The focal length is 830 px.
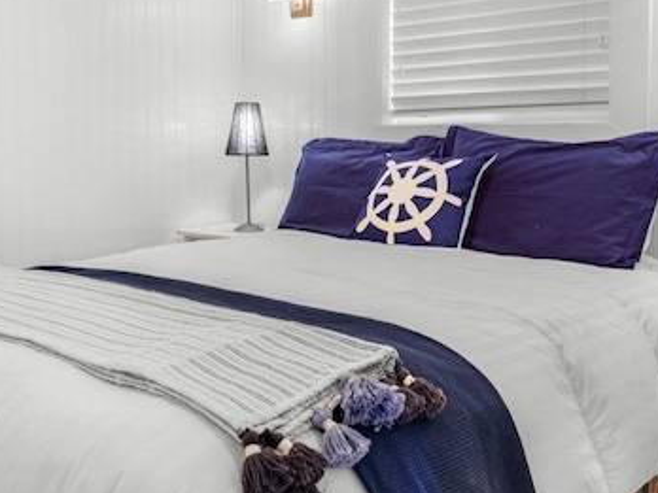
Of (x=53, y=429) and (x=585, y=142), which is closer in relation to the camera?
(x=53, y=429)

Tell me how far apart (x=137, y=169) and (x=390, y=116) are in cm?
112

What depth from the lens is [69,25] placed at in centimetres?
326

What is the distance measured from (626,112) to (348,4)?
129 centimetres

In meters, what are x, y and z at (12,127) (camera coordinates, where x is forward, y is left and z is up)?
(3.10, 1.23, 0.46)

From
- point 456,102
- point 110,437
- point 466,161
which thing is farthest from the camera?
point 456,102

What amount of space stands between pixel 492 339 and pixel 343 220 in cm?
125

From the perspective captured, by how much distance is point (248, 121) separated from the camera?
368 centimetres

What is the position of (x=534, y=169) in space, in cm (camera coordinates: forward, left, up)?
(260, -61, 24)

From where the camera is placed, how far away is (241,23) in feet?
13.0

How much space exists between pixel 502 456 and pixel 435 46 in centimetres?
216

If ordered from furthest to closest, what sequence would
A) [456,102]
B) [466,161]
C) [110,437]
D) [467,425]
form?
1. [456,102]
2. [466,161]
3. [467,425]
4. [110,437]

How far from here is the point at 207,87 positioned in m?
3.86

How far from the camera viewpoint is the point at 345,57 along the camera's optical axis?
3.58 meters

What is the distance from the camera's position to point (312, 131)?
147 inches

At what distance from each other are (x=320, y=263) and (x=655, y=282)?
2.90 feet

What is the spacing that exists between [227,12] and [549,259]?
7.11ft

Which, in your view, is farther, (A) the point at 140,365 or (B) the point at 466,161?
(B) the point at 466,161

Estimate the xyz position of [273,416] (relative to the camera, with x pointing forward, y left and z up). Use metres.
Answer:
(1.21, 0.08, -0.24)

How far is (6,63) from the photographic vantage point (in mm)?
3051

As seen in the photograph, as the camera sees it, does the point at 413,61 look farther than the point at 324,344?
Yes

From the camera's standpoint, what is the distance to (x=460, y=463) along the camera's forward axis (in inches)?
54.3

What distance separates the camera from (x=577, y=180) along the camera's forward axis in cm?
251
